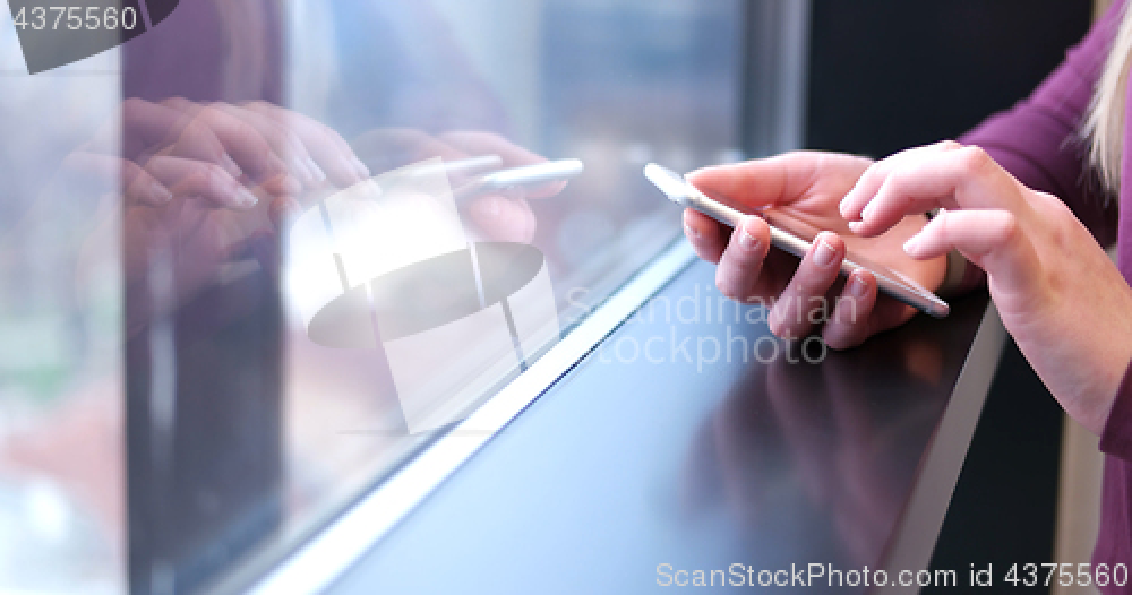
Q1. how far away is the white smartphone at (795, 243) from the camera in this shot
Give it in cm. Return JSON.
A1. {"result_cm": 36.8}

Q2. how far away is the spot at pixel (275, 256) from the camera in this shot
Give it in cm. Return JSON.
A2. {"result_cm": 23.1}

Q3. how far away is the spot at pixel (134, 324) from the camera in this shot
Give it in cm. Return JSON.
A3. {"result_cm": 20.4}

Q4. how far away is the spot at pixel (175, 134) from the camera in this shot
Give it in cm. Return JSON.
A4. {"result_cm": 20.9}

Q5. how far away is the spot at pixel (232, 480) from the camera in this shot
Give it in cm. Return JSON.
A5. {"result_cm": 22.0}

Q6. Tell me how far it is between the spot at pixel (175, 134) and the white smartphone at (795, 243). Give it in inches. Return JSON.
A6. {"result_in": 9.6}

